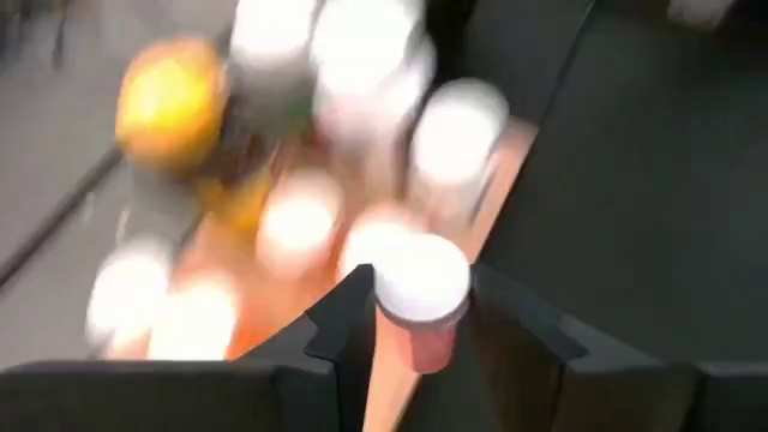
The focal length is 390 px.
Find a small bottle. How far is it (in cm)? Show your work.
Position in the image: (462, 121)
Opposite edges: (411, 144), (493, 166)
Size in pixels = sqrt((493 - 411)**2 + (166 - 144)**2) = 85 px
Physical size ~ 4.9 cm
Distance = focal length * physical size / size in pixels = 390 * 4.9 / 85 = 22.5 cm
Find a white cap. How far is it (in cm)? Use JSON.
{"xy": [423, 268], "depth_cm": 11.1}
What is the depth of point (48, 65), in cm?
155.2
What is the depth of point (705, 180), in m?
0.349
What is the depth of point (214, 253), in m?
0.300
